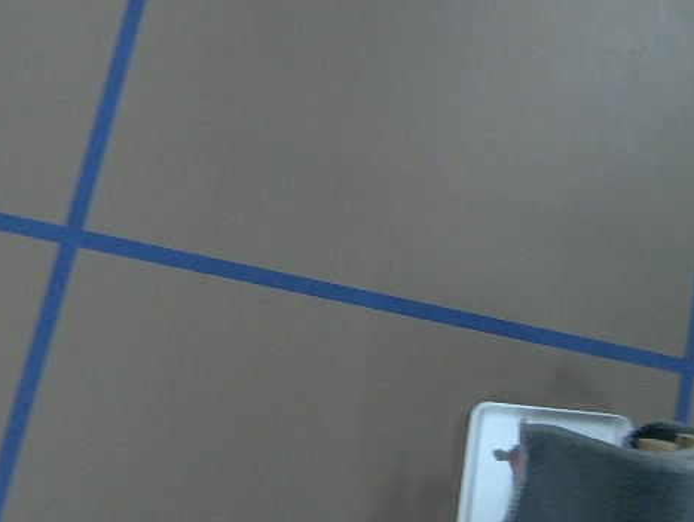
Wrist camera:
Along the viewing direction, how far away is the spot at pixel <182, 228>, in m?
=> 0.394
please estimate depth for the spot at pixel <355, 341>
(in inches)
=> 16.2
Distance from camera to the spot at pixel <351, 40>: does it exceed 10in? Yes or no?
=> Yes.
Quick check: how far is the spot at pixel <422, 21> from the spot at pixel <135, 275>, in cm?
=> 23.5
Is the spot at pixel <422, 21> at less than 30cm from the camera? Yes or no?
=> No.
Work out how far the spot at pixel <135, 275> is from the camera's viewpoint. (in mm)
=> 387
